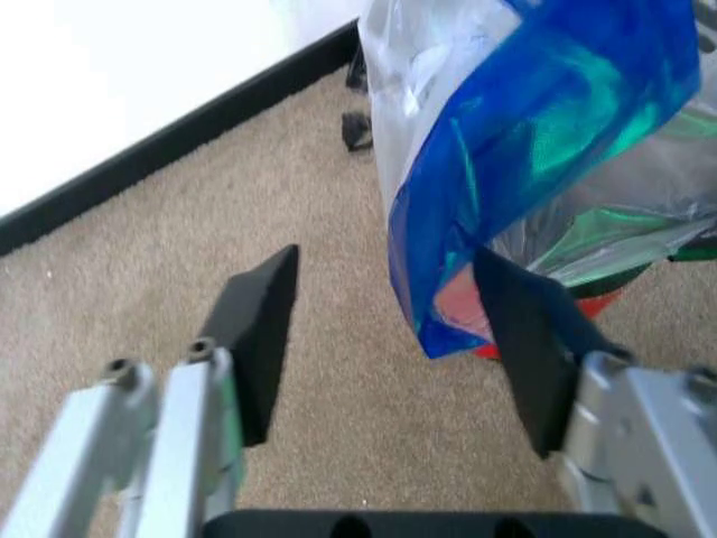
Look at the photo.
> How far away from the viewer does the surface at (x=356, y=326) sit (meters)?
Somewhere near 0.452 meters.
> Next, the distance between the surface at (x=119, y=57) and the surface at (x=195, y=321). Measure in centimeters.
That's roughly 28.3 centimeters.
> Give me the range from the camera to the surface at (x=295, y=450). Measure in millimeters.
Approximately 411 millimeters.
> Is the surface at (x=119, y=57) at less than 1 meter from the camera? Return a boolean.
True
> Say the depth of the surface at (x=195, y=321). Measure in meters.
Approximately 0.493 meters.
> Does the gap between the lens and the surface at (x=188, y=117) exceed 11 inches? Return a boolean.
True
